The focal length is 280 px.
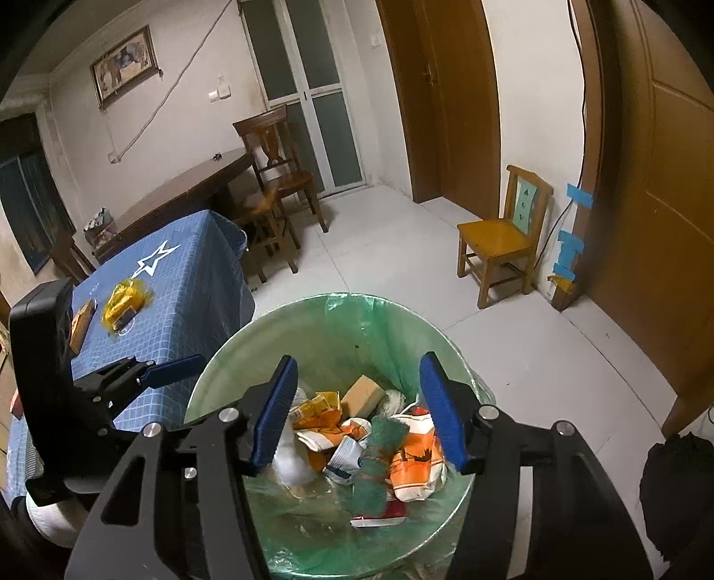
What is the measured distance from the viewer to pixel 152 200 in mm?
1093

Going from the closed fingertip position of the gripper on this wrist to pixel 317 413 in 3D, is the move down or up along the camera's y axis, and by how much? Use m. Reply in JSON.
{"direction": "down", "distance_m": 0.079}

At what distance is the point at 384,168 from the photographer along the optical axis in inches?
86.88

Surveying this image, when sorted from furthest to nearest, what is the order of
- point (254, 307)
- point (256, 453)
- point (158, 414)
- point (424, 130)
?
point (424, 130) → point (254, 307) → point (158, 414) → point (256, 453)

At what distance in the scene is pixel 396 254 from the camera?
58.74 inches

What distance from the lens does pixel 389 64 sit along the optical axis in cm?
131.0

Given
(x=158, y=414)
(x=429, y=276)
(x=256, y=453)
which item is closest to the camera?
(x=256, y=453)

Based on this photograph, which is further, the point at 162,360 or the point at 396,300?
the point at 396,300

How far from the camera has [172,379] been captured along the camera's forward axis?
6.67 inches

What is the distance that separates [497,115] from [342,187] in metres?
1.682

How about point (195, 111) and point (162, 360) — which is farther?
point (195, 111)

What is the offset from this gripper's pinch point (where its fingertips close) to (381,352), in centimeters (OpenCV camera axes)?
(2.0, 2.2, 14.5)

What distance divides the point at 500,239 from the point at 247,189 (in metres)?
1.822

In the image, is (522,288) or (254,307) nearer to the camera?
(254,307)

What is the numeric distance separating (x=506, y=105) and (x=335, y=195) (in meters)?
1.774

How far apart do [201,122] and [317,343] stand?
2.172m

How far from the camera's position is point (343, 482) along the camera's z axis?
0.721ft

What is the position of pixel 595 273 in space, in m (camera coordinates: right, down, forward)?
(1.030, -0.094, 0.867)

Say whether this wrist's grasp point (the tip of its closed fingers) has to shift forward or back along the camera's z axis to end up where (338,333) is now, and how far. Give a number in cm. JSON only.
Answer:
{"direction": "forward", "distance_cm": 14.1}

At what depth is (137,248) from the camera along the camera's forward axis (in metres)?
0.528

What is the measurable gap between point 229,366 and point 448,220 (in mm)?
1666

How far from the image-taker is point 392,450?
0.200 m

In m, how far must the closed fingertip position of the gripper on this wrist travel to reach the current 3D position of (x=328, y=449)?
0.134

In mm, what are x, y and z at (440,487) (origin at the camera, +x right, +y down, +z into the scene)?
(60, 145, 162)

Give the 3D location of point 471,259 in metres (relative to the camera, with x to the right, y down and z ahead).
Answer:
(0.536, -0.170, 1.242)

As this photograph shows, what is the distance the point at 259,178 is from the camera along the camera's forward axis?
181.3 cm

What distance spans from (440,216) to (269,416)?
181.7 centimetres
